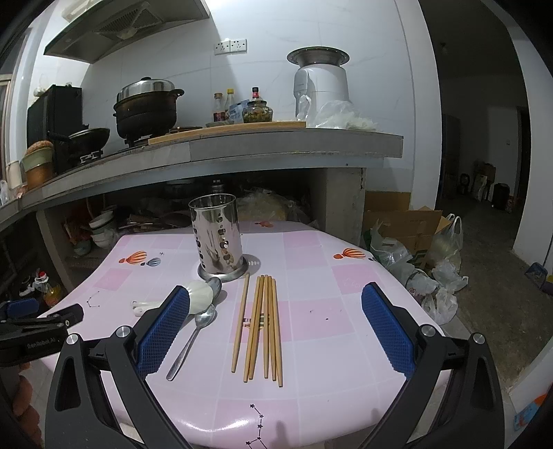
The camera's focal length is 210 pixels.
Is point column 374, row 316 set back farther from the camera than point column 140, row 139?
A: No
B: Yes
A
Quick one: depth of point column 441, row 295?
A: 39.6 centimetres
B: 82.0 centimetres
B
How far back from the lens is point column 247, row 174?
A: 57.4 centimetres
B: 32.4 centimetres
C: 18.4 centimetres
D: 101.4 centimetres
D
